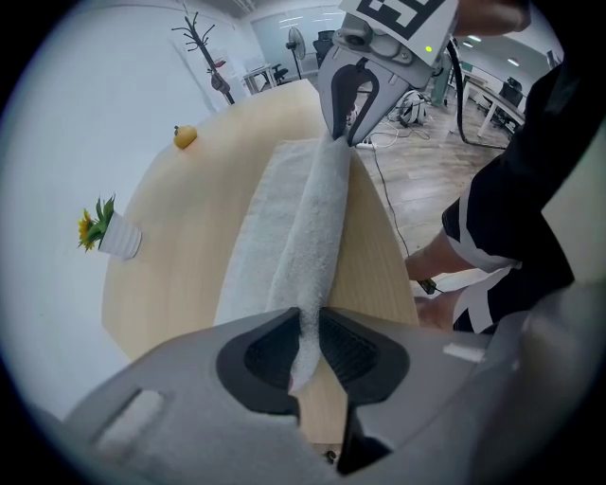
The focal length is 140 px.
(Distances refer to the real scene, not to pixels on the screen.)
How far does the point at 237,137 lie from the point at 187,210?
21.8cm

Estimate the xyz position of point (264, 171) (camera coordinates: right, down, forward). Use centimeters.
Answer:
(-6.2, -10.4, 20.5)

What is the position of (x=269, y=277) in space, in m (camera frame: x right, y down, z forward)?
(-0.036, 0.039, 0.140)

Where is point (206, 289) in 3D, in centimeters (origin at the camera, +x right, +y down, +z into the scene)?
(-12.2, 6.3, 15.3)

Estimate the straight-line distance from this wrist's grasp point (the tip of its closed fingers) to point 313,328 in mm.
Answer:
24

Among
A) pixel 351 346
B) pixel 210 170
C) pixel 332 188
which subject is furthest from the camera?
pixel 210 170

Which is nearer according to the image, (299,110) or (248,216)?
(248,216)

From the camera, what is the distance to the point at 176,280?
17.2 cm

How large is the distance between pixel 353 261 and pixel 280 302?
78 mm

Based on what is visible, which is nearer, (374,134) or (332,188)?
(332,188)

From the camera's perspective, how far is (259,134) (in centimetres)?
26.9

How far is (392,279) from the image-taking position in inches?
4.63

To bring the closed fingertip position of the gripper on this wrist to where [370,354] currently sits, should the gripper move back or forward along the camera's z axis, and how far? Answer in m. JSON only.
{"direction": "back", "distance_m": 0.055}

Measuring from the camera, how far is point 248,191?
19.6 cm

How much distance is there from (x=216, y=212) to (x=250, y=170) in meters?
0.089

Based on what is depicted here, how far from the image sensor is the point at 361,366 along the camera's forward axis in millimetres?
60

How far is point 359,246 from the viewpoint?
136 millimetres

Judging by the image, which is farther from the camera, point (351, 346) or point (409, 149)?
point (409, 149)

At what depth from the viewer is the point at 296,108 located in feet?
0.974

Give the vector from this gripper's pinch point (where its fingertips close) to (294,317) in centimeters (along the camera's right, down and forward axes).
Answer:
(-1.6, 0.3, -1.6)

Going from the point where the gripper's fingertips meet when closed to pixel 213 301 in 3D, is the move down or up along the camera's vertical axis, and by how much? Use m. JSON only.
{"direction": "down", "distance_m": 0.021}

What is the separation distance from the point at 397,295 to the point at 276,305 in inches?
4.35

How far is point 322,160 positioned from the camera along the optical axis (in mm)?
167

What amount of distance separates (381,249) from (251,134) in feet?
1.167

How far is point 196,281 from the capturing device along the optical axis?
16.1 centimetres

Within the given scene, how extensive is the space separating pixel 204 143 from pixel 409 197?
1279 mm

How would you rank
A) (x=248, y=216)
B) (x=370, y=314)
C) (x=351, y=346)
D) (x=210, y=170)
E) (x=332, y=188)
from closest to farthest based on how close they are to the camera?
(x=351, y=346) < (x=370, y=314) < (x=332, y=188) < (x=248, y=216) < (x=210, y=170)
